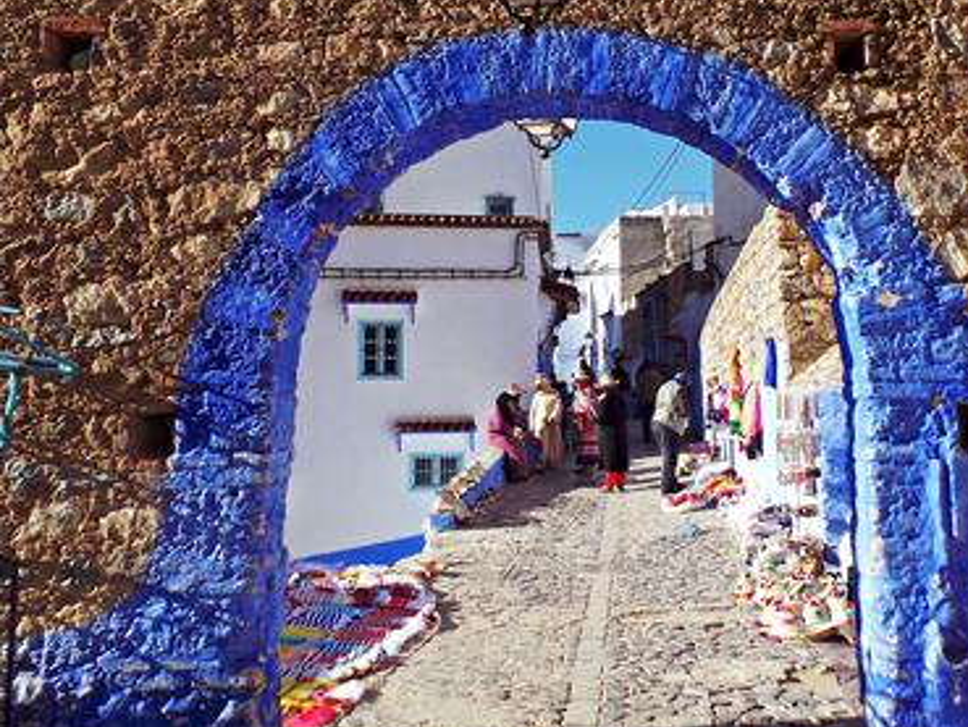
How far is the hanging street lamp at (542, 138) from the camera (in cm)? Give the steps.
Edge pixels: (514, 125), (578, 125)
Actual size ≈ 39.2 cm
Size in pixels = 578 - 514 = 64 px
Focal length ≈ 1070 px
Distance from the camera = focal length · actual size / size in pixels = 1070 · 39.2 / 64 = 655.4 cm
